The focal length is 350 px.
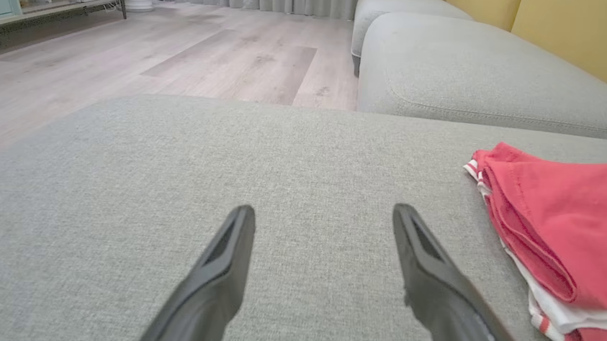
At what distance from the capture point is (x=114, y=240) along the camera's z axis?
0.717 feet

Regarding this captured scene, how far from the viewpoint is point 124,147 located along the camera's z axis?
1.049 ft

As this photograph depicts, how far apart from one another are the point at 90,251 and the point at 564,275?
0.267 m

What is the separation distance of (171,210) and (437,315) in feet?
0.674

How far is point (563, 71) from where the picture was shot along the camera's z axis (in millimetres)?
749

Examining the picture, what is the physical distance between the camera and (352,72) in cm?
189.8

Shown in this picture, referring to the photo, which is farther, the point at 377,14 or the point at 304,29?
the point at 304,29

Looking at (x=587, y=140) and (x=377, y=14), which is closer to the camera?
(x=587, y=140)

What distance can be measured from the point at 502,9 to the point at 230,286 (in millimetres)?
1837

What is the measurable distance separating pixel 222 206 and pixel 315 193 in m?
0.068

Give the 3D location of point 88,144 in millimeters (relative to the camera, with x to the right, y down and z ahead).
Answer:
(-196, -24, 330)

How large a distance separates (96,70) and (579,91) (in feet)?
5.944

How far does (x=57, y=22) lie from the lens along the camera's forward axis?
2397 millimetres

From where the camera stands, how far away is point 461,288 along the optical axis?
0.234ft

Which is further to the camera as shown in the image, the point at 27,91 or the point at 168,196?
the point at 27,91

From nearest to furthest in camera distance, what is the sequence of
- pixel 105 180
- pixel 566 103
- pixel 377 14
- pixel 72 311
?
pixel 72 311, pixel 105 180, pixel 566 103, pixel 377 14

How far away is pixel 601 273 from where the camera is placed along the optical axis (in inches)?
6.58

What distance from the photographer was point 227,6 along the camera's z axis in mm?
3515

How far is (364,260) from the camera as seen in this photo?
20.7 centimetres

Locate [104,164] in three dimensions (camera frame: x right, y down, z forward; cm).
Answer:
(-16.3, -0.5, 29.5)

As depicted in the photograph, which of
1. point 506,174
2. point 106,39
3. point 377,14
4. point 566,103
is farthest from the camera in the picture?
point 106,39

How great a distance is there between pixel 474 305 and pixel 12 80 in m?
1.912

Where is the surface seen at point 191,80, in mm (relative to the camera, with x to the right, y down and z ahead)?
(-492, -397, 1599)
